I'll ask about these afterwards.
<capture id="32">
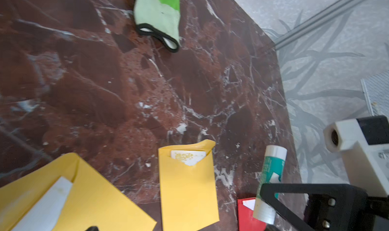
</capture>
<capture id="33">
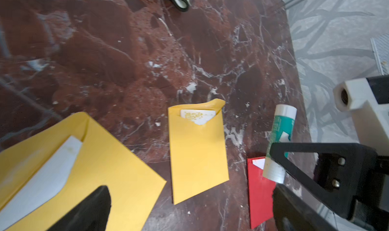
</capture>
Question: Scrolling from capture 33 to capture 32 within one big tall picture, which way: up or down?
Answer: Up.

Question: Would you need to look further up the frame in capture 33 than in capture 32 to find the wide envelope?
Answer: Yes.

